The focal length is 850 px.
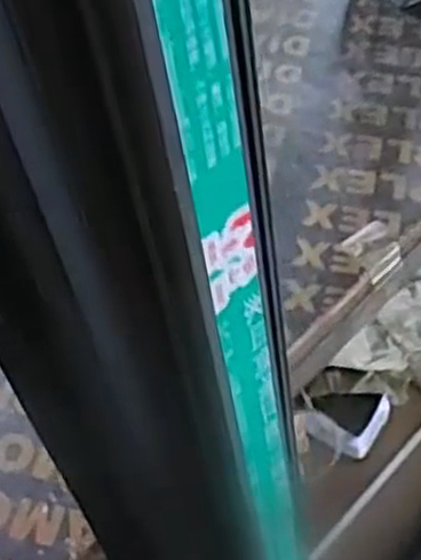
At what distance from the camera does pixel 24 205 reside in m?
0.255

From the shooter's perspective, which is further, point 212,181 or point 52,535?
point 52,535

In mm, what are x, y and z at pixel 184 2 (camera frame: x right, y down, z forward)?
(-6, -62, 193)

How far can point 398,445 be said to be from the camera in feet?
4.765

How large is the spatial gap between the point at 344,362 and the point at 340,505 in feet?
0.780

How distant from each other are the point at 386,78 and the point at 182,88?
846 millimetres

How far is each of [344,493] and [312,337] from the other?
699mm

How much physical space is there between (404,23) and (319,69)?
133 millimetres

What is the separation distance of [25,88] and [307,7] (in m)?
0.930

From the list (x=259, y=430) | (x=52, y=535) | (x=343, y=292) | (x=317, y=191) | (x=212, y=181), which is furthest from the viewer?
(x=317, y=191)

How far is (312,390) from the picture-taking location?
143.6 centimetres

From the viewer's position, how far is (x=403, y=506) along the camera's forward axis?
148.6 cm

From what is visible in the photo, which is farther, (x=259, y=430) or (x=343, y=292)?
(x=343, y=292)

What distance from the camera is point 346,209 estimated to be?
0.874 m

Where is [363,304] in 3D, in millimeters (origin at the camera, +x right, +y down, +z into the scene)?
(148, 24, 821)

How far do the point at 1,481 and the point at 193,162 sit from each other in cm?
54.4

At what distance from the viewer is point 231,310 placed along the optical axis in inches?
10.72

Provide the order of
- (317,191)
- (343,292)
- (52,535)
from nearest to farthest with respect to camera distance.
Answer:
(52,535)
(343,292)
(317,191)

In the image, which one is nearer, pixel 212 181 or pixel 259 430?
pixel 212 181

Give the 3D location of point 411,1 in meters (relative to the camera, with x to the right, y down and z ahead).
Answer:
(0.249, -0.345, 1.066)

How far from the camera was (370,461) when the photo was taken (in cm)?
142.5

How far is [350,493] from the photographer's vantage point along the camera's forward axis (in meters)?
1.408

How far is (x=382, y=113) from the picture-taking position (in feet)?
3.158
